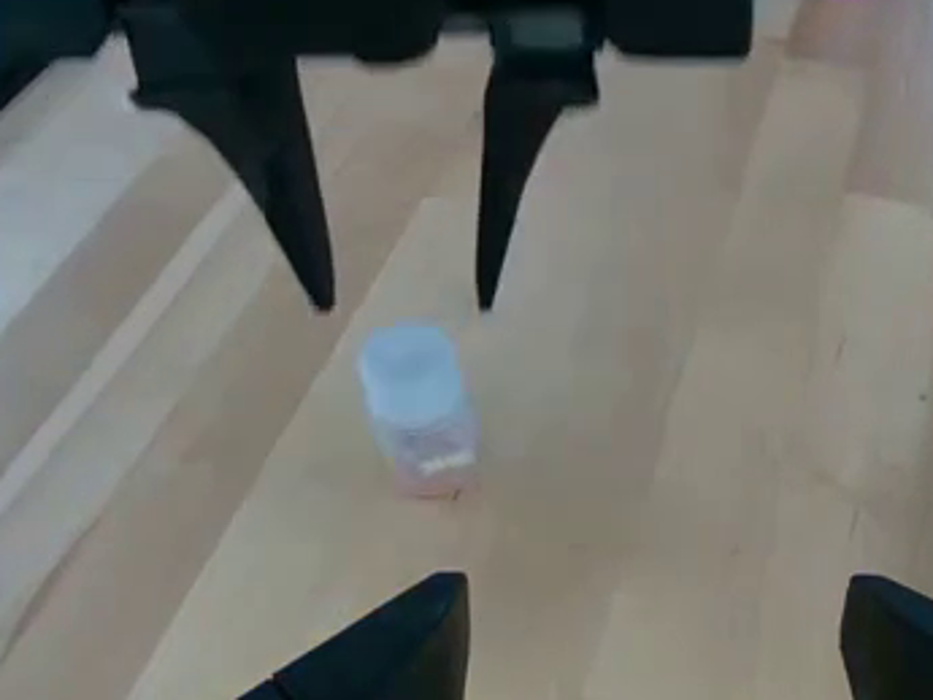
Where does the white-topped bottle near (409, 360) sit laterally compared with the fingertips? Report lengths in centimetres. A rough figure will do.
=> Left: 6 centimetres
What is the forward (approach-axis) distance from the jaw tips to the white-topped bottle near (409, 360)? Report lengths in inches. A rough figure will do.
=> 7 inches
